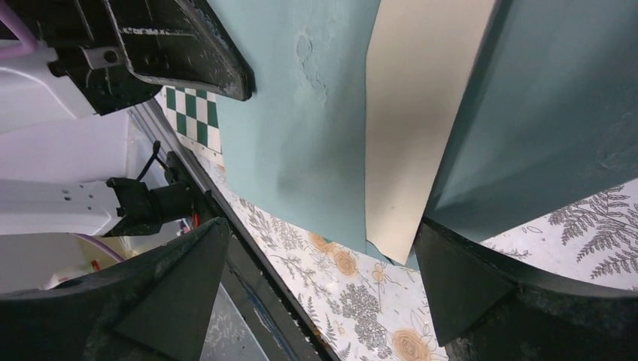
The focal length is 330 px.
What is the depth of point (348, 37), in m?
0.090
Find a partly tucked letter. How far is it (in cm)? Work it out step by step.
Position in the image: (411, 134)
Edges: (365, 104), (450, 133)
Apparent size = √((450 - 365)² + (133 - 104)²) = 90 px
Physical size ≈ 2.6 cm
Depth = focal length · physical size / apparent size = 330 · 2.6 / 90 = 9.5 cm
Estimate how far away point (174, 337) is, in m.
0.095
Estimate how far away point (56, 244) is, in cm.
85.7
